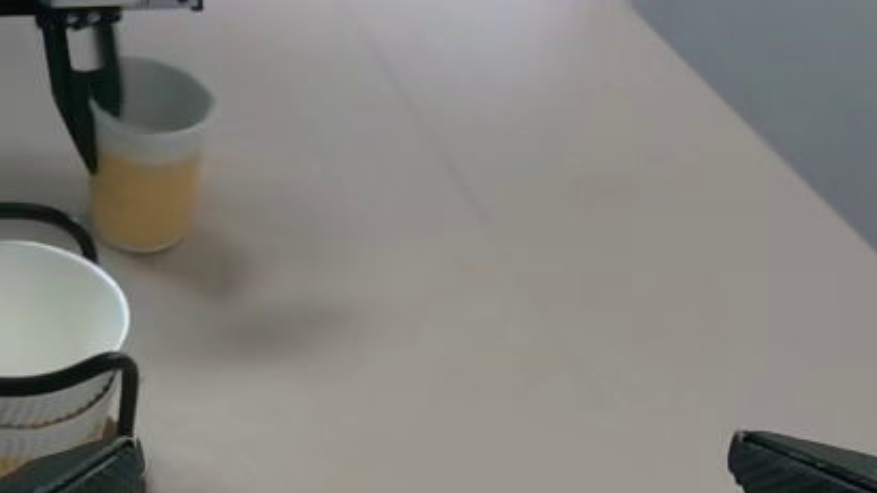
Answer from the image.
In reality, the cup at 148,176 is 0.051 m wide.
Along the camera's viewing axis, the cup at 148,176 is 0.429 m out.
Measured end to end, the cup at 148,176 is approximately 0.101 m.
